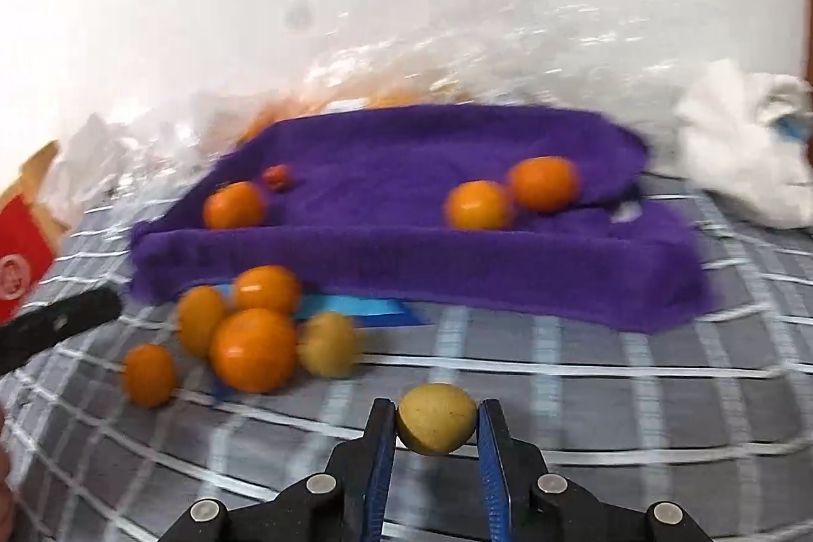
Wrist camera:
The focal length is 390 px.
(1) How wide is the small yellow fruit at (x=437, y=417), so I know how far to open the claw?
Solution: Around 23 millimeters
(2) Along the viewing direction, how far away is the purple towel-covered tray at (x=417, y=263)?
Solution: Around 177 millimeters
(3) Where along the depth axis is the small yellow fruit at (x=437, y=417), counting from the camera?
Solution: Around 105 millimeters
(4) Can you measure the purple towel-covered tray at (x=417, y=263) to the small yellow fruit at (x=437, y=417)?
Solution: Around 89 millimeters
